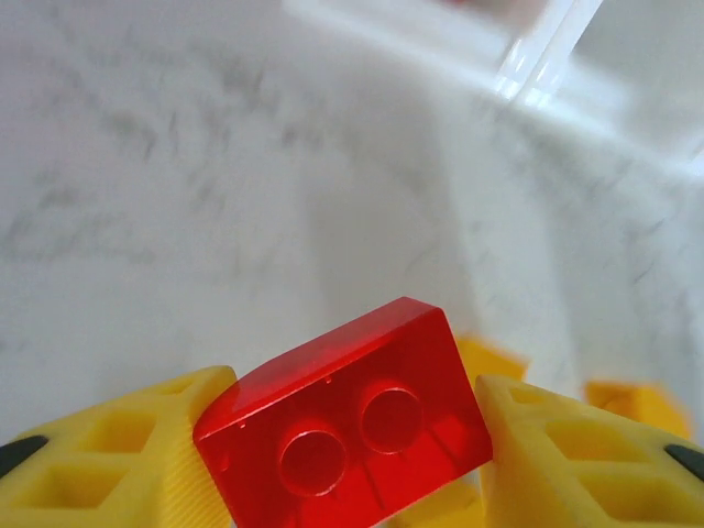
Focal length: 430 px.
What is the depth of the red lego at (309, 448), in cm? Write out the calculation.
True span ≈ 4.7 cm
Edges: (220, 491), (464, 374)
Apparent span = √((464 − 220)² + (491 − 374)²) = 271 px
Depth = focal length × true span ÷ apparent span = 430 × 4.7 ÷ 271 = 7.5 cm
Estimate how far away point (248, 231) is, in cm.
19.8
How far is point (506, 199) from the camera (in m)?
0.236
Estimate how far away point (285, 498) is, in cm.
7.4
